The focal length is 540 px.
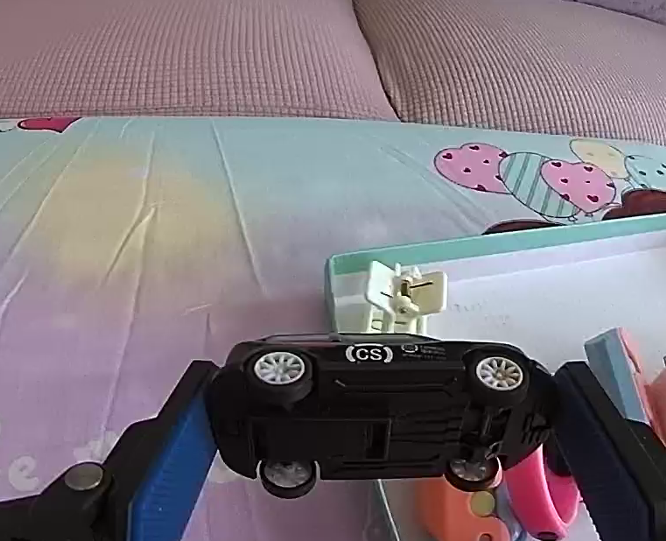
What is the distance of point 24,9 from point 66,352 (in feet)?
1.685

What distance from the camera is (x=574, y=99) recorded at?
1.619 ft

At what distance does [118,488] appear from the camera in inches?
3.00

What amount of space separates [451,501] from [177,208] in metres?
0.225

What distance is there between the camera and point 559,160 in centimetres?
38.6

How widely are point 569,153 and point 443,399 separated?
0.364 meters

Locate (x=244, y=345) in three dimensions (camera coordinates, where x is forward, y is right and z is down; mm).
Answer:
(109, -18, 15)

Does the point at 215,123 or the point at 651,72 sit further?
the point at 651,72

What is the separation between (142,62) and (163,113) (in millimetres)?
73

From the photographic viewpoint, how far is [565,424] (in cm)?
9.9

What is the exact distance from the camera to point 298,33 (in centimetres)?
52.8

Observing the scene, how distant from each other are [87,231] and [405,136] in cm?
23.7

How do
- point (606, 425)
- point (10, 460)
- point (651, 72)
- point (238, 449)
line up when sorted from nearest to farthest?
point (606, 425)
point (238, 449)
point (10, 460)
point (651, 72)

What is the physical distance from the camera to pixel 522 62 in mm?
522

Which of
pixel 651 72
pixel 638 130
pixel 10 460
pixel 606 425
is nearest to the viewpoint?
pixel 606 425

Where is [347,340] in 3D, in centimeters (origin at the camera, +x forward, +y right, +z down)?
(11.1, 0.3, 1.5)

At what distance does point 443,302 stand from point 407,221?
0.114 m

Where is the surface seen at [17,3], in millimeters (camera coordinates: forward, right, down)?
(533, -409, -322)

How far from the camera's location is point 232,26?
1.702 feet

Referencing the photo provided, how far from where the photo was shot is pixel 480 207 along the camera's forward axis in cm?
34.1

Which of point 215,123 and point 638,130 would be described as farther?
point 638,130

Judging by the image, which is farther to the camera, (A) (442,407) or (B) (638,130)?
(B) (638,130)

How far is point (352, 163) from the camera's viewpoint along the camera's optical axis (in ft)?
1.185
